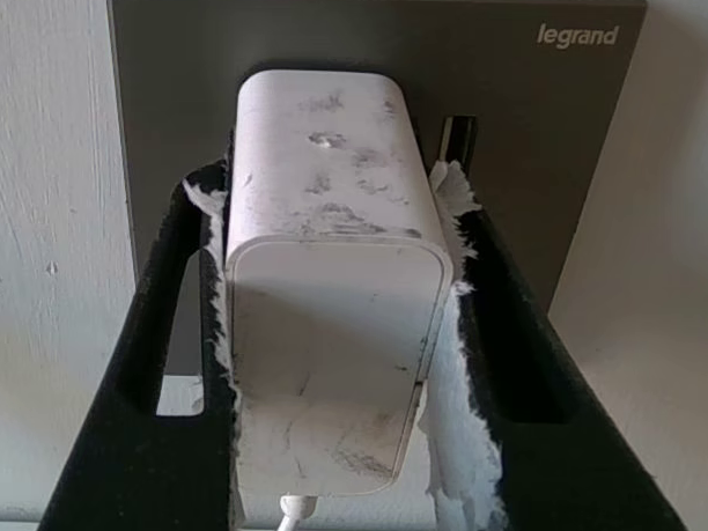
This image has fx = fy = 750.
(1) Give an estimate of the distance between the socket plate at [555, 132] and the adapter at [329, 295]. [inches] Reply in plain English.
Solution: A string stretched from the socket plate at [555, 132] to the adapter at [329, 295] would measure 2.8 inches.
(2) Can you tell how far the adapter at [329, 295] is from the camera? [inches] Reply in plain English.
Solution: Along the camera's viewing axis, the adapter at [329, 295] is 4.0 inches out.
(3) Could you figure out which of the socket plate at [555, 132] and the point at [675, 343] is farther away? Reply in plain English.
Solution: Of the socket plate at [555, 132] and the point at [675, 343], the camera is farther from the point at [675, 343].
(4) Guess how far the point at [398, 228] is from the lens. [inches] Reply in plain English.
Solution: The point at [398, 228] lies at roughly 3.9 inches from the camera.
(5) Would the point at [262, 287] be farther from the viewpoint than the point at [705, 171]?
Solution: no
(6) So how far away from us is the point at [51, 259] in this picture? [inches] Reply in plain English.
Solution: The point at [51, 259] lies at roughly 6.5 inches from the camera.
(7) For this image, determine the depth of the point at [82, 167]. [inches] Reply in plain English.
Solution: The distance between the camera and the point at [82, 167] comes out to 6.0 inches.
